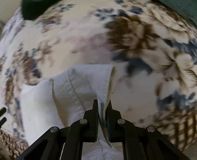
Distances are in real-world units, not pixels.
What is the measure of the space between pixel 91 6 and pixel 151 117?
1.435ft

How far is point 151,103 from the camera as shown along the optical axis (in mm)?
191

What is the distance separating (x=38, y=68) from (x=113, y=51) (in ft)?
0.898

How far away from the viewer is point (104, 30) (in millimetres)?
264

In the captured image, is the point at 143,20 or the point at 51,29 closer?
the point at 143,20

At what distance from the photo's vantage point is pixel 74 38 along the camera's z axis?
0.286 metres

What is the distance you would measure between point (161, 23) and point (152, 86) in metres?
0.214

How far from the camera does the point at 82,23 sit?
293 mm

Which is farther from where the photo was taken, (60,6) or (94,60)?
(60,6)

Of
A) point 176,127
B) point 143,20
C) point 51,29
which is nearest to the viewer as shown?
point 176,127

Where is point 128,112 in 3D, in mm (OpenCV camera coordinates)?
(68, 73, 202)

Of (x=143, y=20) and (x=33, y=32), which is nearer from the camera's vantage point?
(x=143, y=20)

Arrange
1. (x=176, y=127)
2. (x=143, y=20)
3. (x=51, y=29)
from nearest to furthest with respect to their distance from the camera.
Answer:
1. (x=176, y=127)
2. (x=143, y=20)
3. (x=51, y=29)

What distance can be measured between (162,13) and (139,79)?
27.7cm

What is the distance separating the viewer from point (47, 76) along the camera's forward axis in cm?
28.2

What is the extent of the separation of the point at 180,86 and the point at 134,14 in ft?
0.868

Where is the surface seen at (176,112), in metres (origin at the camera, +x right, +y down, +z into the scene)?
(0.190, 0.082, 0.168)

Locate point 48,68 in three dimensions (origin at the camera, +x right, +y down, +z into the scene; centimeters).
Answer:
(-16.9, -3.5, 28.8)

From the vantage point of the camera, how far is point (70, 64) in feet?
0.869

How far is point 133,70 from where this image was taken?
8.58 inches

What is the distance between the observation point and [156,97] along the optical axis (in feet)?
0.626

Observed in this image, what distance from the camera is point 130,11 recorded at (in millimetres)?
258

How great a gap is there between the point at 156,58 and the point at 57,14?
465 millimetres
